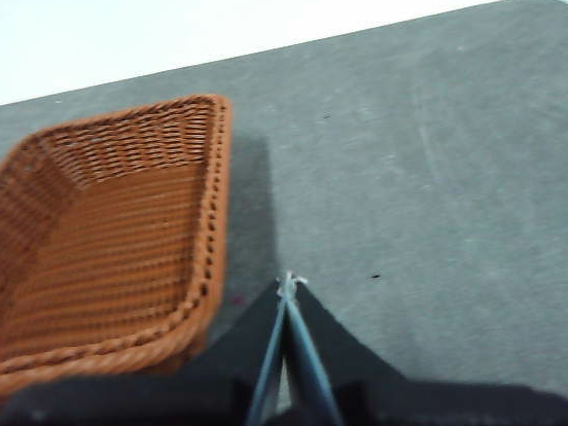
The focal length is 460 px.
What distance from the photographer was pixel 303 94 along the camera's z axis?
55.6cm

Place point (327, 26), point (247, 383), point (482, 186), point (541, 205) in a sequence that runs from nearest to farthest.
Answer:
point (247, 383)
point (541, 205)
point (482, 186)
point (327, 26)

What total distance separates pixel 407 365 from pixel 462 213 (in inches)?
5.17

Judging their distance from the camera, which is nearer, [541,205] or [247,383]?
[247,383]

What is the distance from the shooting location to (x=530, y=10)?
0.642 metres

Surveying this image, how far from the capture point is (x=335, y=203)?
367mm

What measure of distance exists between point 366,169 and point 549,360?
20.9 cm

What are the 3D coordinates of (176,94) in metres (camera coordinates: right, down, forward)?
(-0.149, -0.165, 0.642)

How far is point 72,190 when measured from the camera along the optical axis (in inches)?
16.74

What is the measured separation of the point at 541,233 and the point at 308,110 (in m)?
0.286

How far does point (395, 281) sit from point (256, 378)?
0.224 metres

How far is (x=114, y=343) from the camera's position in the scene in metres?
0.210

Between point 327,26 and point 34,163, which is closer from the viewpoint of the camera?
point 34,163

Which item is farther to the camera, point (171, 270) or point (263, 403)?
point (171, 270)

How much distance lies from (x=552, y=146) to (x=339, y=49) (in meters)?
0.371

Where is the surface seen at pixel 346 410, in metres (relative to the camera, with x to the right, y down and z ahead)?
(0.009, 0.028, 0.066)

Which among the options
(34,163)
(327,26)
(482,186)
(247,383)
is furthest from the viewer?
(327,26)

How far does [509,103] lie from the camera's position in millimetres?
439

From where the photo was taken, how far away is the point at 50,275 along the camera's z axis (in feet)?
1.133

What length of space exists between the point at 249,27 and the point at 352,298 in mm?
532

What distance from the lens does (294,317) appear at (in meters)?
0.106

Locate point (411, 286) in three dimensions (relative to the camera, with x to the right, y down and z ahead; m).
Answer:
(0.078, 0.045, 0.285)

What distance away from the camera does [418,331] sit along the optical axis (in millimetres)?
258
